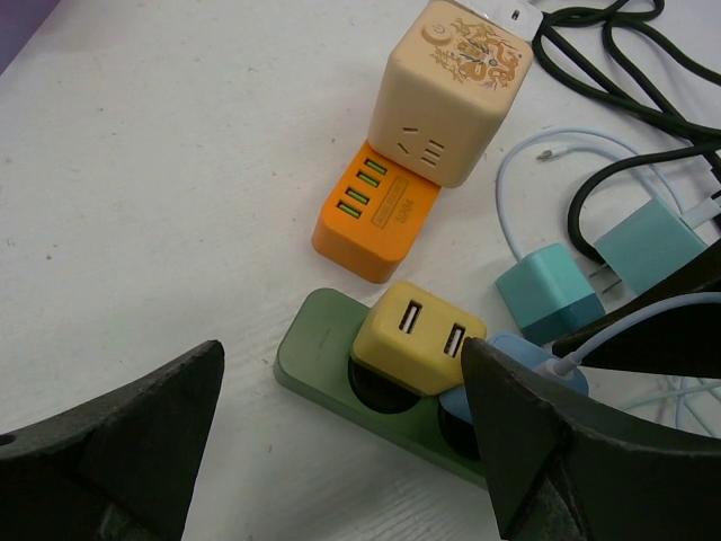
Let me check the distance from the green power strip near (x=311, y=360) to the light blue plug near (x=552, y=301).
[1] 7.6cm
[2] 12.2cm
2
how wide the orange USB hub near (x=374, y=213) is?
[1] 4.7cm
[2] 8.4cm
1
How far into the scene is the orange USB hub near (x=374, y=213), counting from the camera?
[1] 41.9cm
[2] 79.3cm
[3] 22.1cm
3
